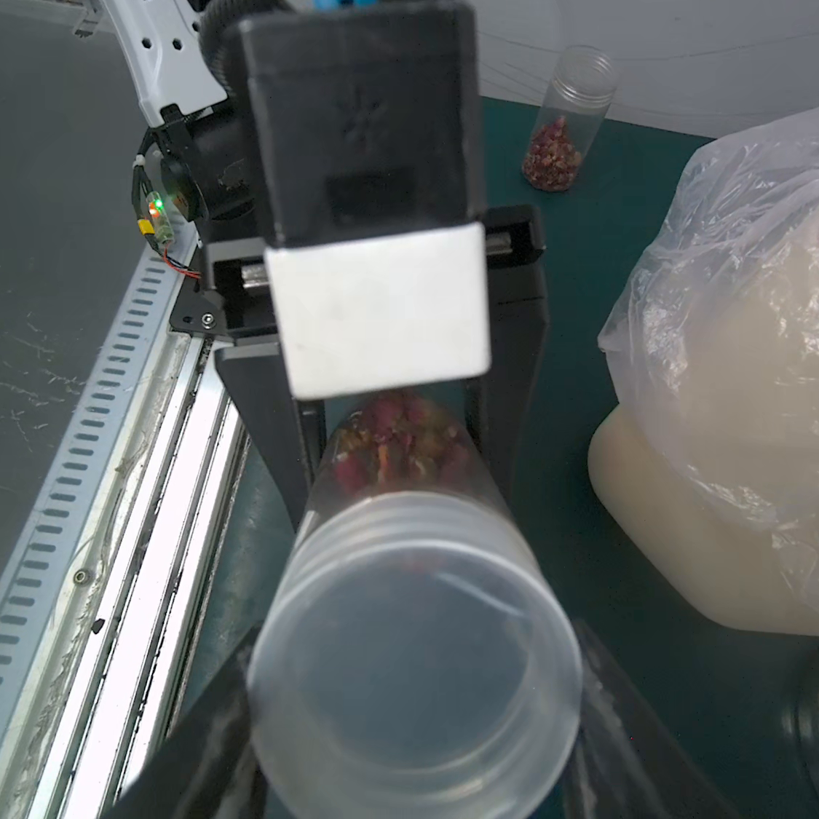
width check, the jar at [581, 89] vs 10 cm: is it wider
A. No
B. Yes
A. No
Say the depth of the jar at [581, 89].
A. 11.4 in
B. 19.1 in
B. 19.1 in
